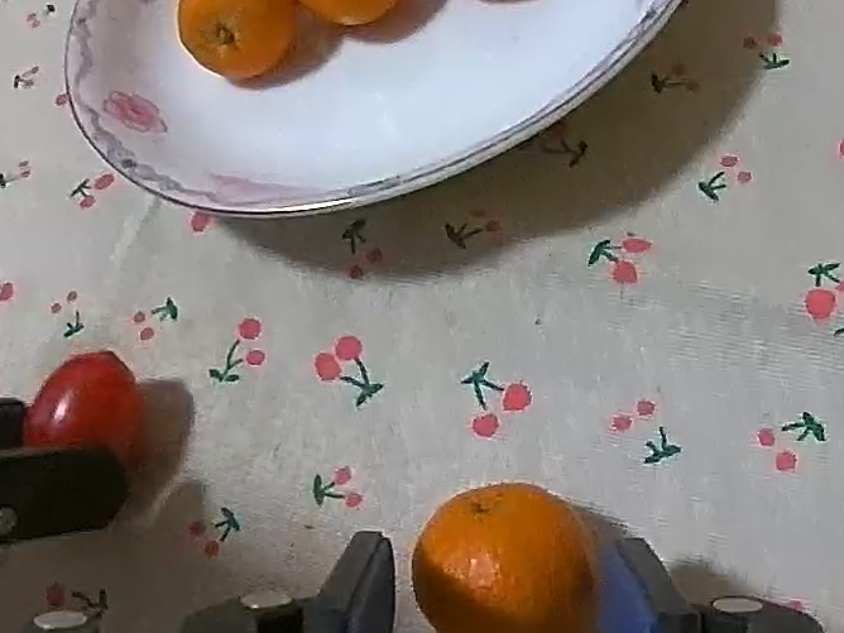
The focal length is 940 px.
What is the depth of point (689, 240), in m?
0.21
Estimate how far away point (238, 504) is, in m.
0.21
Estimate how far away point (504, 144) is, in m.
0.19
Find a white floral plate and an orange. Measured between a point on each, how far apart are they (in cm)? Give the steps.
White floral plate: pixel (370, 114), depth ~ 24.1 cm
Orange: pixel (503, 559), depth ~ 13.8 cm
Difference across the image ~ 9.8 cm
Depth difference = 24.1 - 13.8 = 10.3 cm
Distance = sqrt(difference across the image**2 + depth difference**2) = sqrt(9.8**2 + 10.3**2) = 14.2 cm
